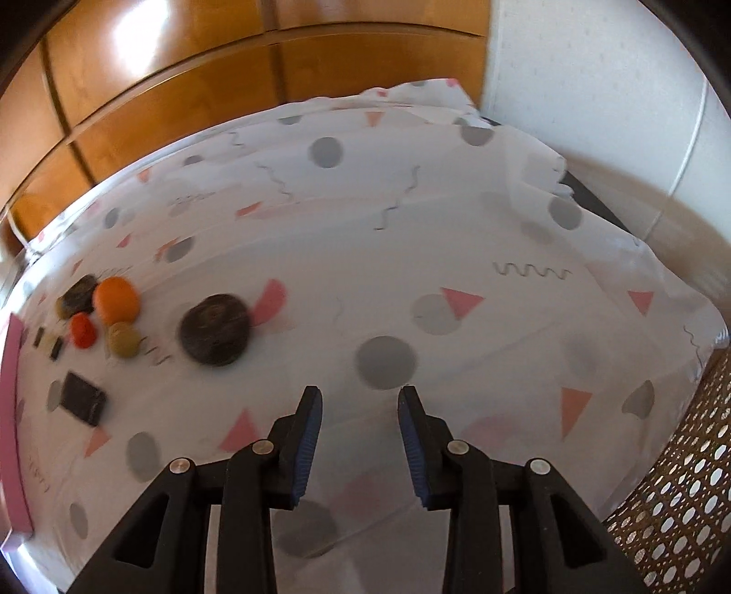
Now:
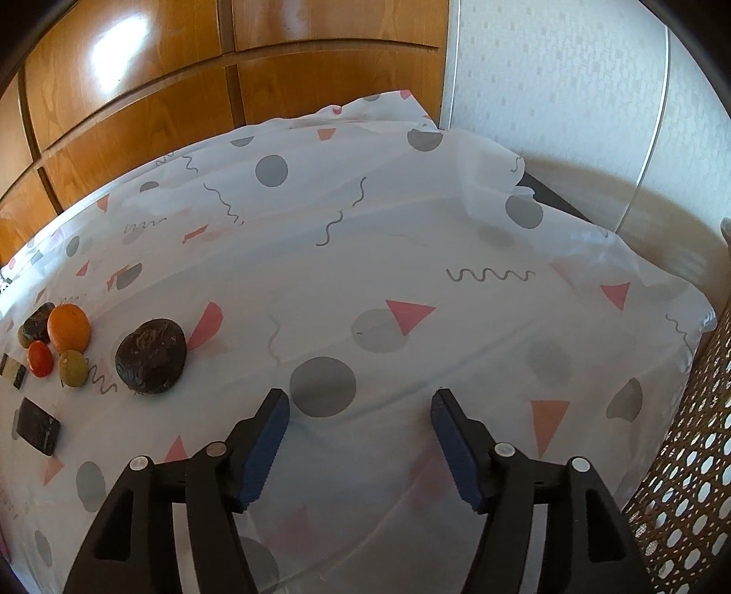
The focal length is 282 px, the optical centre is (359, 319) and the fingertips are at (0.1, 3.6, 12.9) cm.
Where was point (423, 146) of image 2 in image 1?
[474, 141]
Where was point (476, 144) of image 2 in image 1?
[522, 142]
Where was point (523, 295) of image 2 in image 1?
[560, 292]
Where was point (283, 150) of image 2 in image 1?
[336, 133]
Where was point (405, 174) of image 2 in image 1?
[455, 166]
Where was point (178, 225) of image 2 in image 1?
[228, 201]
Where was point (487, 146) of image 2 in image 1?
[532, 145]
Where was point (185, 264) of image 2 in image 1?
[241, 240]
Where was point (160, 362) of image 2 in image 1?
[228, 337]
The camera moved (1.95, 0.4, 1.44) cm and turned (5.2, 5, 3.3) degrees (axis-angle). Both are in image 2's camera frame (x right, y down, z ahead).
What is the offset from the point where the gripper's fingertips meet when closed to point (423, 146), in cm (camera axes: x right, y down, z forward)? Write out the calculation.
Match in image 1: (474, 141)
Lens distortion: too large to triangulate
Estimated depth ≈ 19.5 cm
Right of the camera ≈ 5.3 cm
Down from the camera ≈ -14.1 cm
Offset = (right, down, depth) - fingertips = (5.3, -14.1, 19.5) - (0.1, 3.6, 12.9) = (5.2, -17.7, 6.6) cm
Would the fingertips close on that exact spot? no
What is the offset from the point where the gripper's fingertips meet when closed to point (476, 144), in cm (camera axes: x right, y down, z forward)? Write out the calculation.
Match in image 1: (522, 142)
Lens distortion: too large to triangulate
Estimated depth ≈ 18.6 cm
Right of the camera ≈ 9.7 cm
Down from the camera ≈ -14.5 cm
Offset = (right, down, depth) - fingertips = (9.7, -14.5, 18.6) - (0.1, 3.6, 12.9) = (9.6, -18.1, 5.7) cm
Would the fingertips close on that exact spot? no
